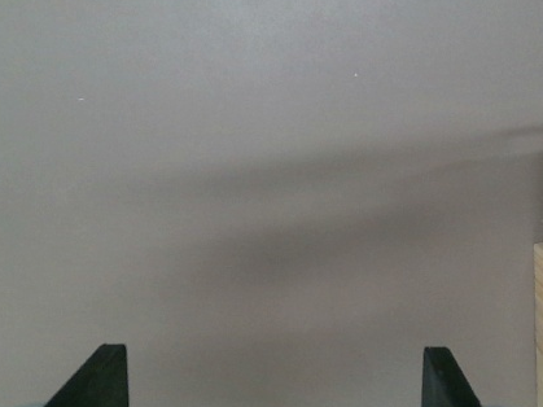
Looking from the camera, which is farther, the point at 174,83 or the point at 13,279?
the point at 13,279

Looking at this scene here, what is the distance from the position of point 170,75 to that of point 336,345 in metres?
0.342

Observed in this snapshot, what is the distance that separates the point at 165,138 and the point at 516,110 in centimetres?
36.1

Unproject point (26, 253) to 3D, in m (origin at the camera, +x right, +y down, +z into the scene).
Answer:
(-0.261, 0.052, 0.561)

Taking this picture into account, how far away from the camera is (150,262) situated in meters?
0.556

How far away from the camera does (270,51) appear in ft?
1.599

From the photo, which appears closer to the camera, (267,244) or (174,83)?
(174,83)

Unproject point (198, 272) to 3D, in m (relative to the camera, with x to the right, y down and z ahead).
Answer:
(-0.077, 0.074, 0.556)

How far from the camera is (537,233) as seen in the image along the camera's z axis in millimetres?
529

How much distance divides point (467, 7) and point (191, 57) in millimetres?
276

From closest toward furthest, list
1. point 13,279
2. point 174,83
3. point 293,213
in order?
point 174,83, point 293,213, point 13,279

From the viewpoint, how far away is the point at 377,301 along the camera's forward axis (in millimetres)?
556

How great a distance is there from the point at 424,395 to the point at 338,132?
380 millimetres

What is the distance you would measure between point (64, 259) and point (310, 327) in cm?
27.7

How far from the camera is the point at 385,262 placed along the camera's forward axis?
0.544 m

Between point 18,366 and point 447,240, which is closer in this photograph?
point 447,240

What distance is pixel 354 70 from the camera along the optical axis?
0.489m

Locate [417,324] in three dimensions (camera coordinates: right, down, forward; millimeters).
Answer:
(164, 135, 561)

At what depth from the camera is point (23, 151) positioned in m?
0.529

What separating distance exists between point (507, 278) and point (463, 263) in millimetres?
54

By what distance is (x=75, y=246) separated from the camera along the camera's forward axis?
0.556 m

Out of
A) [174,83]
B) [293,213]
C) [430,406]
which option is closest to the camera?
[430,406]

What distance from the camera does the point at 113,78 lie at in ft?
1.650
